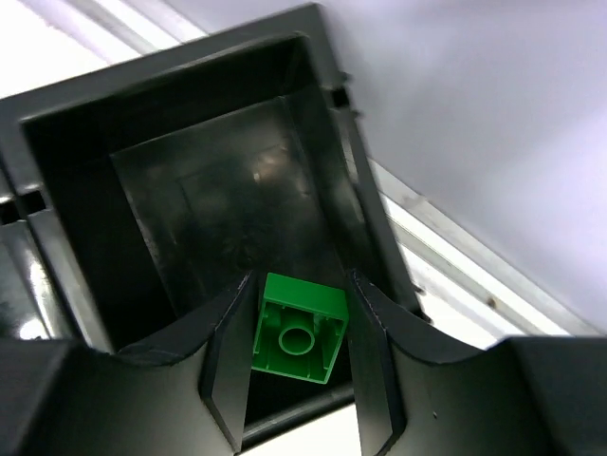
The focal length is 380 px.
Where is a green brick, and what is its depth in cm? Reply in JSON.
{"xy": [302, 323], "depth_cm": 13.2}
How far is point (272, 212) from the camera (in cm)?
21.0
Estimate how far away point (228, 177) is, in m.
0.205
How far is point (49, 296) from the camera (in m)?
0.126
